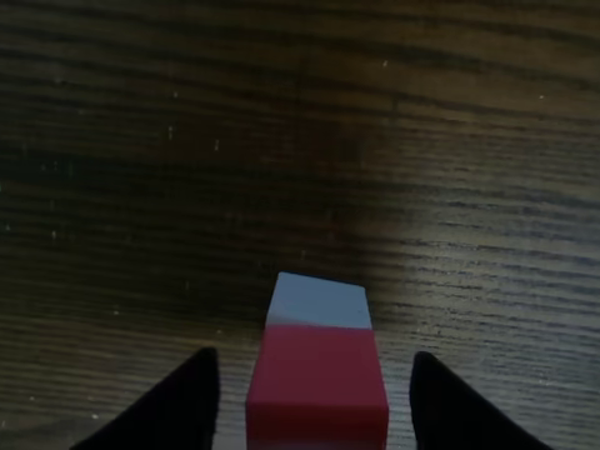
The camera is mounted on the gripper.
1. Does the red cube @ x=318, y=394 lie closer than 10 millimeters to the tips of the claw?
no
